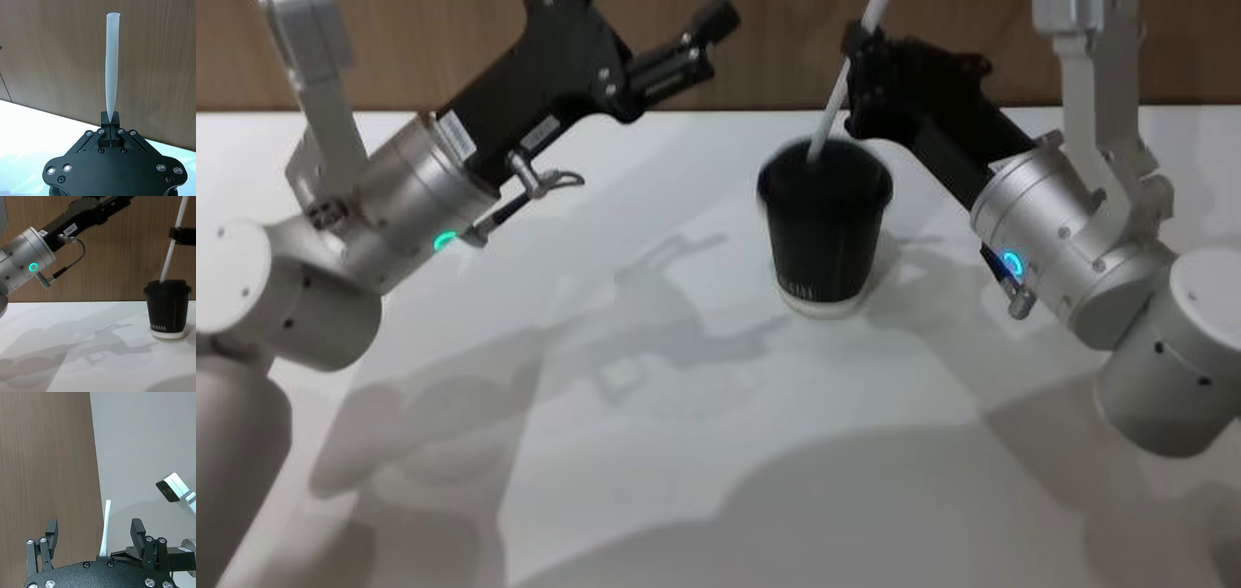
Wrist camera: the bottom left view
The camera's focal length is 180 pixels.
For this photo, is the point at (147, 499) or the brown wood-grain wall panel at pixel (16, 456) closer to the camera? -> The brown wood-grain wall panel at pixel (16, 456).
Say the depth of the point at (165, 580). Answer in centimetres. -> 12.5 centimetres.
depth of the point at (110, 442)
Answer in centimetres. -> 82.1 centimetres.
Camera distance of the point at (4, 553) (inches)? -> 13.6 inches.
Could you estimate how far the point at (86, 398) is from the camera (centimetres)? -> 83.5 centimetres.
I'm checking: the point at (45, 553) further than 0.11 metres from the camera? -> Yes.
